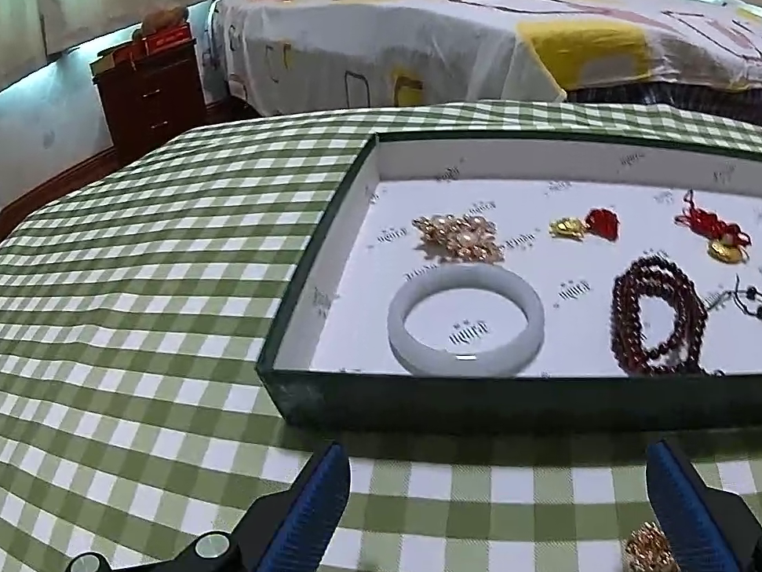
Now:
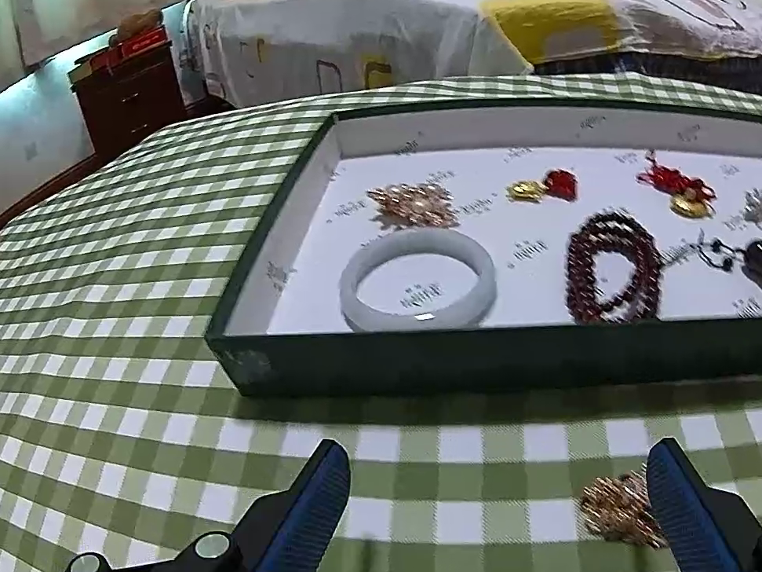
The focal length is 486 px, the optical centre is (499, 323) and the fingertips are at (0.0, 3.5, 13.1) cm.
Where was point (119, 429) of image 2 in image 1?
[153, 449]
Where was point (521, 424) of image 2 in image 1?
[568, 468]
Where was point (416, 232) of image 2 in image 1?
[463, 266]
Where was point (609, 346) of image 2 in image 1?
[655, 394]
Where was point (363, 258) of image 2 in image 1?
[411, 291]
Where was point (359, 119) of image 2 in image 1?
[401, 141]
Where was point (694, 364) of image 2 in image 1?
[732, 413]
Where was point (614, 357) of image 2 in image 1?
[659, 406]
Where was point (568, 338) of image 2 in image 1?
[624, 390]
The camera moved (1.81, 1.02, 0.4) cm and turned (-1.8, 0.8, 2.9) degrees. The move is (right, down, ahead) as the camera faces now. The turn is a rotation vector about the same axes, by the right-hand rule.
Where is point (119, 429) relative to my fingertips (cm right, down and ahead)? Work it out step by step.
Match in image 1: (153, 449)
Lens distortion: too large to triangulate
Estimated depth ≈ 15.8 cm
Right of the camera ≈ -16.5 cm
Down from the camera ≈ 4.6 cm
Offset = (right, down, depth) − fingertips = (-16.5, 4.6, 15.8) − (0.0, 3.5, 13.1) = (-16.5, 1.1, 2.7) cm
Between the fingers? no
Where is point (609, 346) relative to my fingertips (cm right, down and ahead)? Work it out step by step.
Match in image 1: (655, 394)
Lens distortion: too large to triangulate
Estimated depth ≈ 15.8 cm
Right of the camera = (x − centre x) × depth ÷ focal length = (609 − 499) × 15.8 ÷ 486 = 3.6 cm
Down from the camera = (y − centre y) × depth ÷ focal length = (346 − 323) × 15.8 ÷ 486 = 0.7 cm
Offset = (right, down, depth) − fingertips = (3.6, 0.7, 15.8) − (0.0, 3.5, 13.1) = (3.6, -2.8, 2.7) cm
Between the fingers? no
